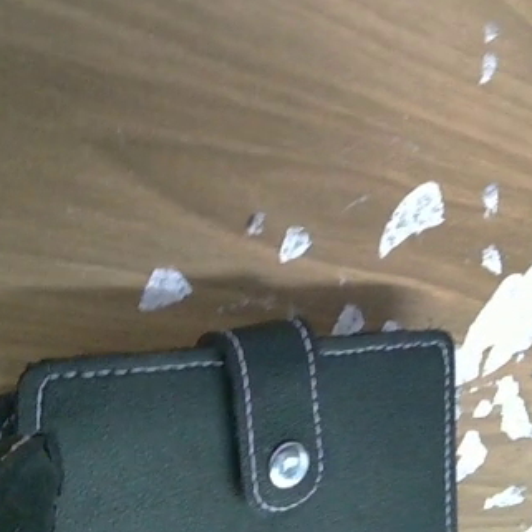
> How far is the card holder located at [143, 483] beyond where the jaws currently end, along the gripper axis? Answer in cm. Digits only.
2.0
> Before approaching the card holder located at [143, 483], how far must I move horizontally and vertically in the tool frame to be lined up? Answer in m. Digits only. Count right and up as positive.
(-0.038, -0.024)
